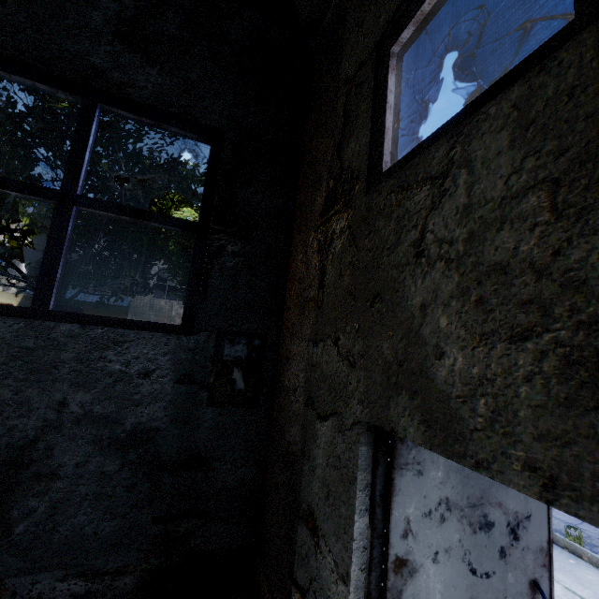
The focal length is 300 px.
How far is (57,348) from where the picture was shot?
111 inches

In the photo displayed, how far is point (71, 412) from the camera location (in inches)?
110

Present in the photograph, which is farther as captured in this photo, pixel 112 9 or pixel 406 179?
pixel 112 9

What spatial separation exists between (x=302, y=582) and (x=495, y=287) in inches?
99.2

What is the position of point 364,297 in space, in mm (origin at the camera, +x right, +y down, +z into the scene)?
(447, -16, 2057)

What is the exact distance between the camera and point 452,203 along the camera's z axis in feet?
4.79

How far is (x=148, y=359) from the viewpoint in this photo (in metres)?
3.07

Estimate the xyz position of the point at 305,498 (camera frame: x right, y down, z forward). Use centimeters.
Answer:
(5, 160, 240)

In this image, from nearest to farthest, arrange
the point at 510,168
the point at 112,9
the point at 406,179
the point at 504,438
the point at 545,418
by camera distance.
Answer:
the point at 545,418 → the point at 504,438 → the point at 510,168 → the point at 406,179 → the point at 112,9

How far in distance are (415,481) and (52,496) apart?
310cm

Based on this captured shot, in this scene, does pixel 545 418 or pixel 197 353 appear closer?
pixel 545 418

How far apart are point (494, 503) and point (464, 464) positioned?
116cm

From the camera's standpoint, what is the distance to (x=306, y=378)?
275 cm

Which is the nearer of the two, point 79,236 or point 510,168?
point 510,168

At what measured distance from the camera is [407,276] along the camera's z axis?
168cm

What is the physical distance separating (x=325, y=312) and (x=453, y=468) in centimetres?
141

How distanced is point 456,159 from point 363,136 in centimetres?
118

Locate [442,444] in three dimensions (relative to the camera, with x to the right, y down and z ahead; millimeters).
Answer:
(622, 630, 1305)

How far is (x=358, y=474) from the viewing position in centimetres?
183

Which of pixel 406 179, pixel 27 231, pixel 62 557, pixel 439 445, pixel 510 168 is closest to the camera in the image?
pixel 510 168

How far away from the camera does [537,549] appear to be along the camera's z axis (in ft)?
6.41

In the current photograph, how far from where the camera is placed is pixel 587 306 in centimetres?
91

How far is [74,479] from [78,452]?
0.77 feet
